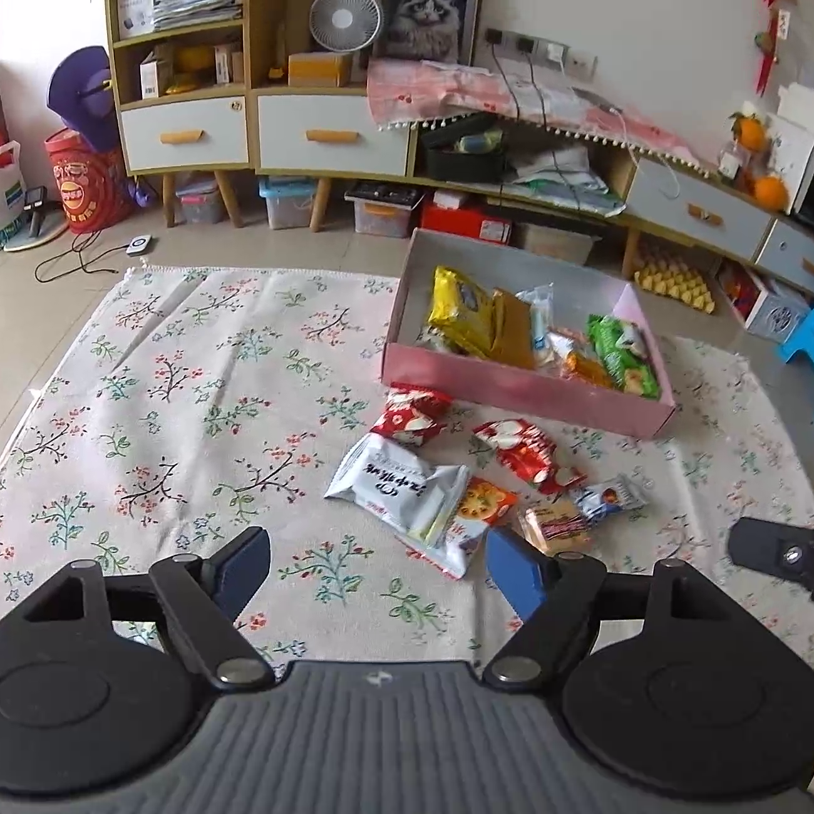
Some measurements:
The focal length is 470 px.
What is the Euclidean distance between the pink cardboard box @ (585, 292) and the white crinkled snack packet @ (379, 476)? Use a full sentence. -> The direct distance between the pink cardboard box @ (585, 292) and the white crinkled snack packet @ (379, 476) works out to 33.9 centimetres.
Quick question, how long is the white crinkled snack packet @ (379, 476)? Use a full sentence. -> The estimated length of the white crinkled snack packet @ (379, 476) is 8.5 centimetres.
